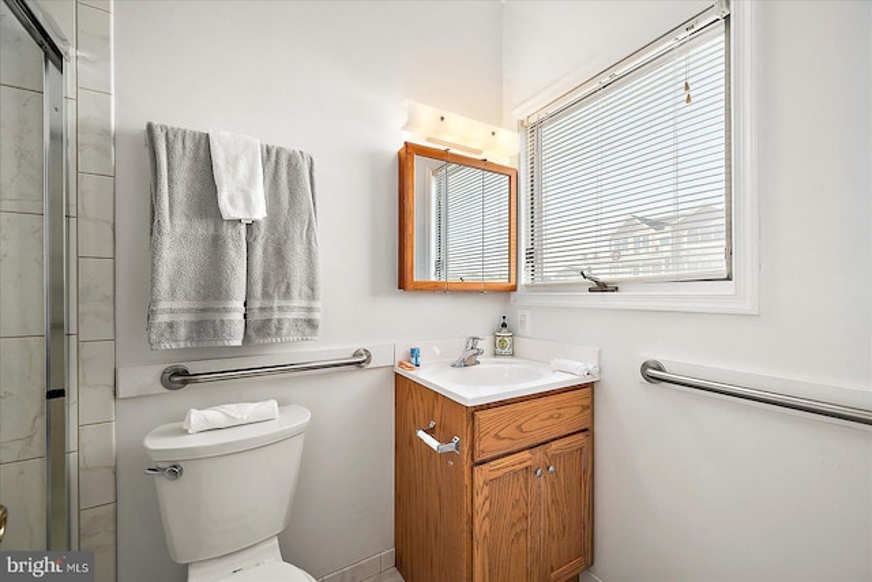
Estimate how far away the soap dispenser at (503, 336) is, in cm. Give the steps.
Edge pixels: (504, 315), (503, 356)
Physical span ≈ 19.4 cm
Apparent span = √((504 − 503)² + (356 − 315)²) = 41 px
Focal length ≈ 360 px
Depth = focal length × physical span ÷ apparent span = 360 × 19.4 ÷ 41 = 170.3 cm
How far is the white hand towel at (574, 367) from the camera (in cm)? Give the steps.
Edge pixels: (550, 364), (598, 371)
Physical span ≈ 18.8 cm
Apparent span = √((598 − 550)² + (371 − 364)²) = 49 px
Depth = focal length × physical span ÷ apparent span = 360 × 18.8 ÷ 49 = 138.1 cm
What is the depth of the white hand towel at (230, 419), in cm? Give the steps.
Edge pixels: (182, 423), (279, 410)
Physical span ≈ 28.8 cm
Apparent span = √((279 − 182)² + (423 − 410)²) = 98 px
Depth = focal length × physical span ÷ apparent span = 360 × 28.8 ÷ 98 = 105.8 cm
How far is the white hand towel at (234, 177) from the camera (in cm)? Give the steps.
Edge pixels: (234, 133), (241, 222)
Physical span ≈ 27.3 cm
Apparent span = √((241 − 234)² + (222 − 133)²) = 89 px
Depth = focal length × physical span ÷ apparent span = 360 × 27.3 ÷ 89 = 110.4 cm
